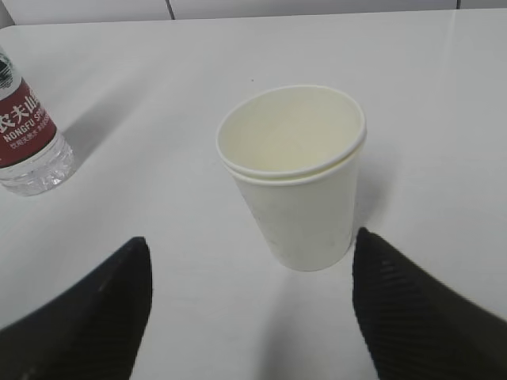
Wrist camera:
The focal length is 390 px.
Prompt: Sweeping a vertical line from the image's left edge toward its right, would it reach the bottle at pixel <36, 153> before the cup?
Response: yes

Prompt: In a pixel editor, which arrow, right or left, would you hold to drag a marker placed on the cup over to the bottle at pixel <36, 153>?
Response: left

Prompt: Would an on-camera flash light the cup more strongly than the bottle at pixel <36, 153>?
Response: yes

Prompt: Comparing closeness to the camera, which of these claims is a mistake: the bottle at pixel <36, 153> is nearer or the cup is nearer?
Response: the bottle is nearer

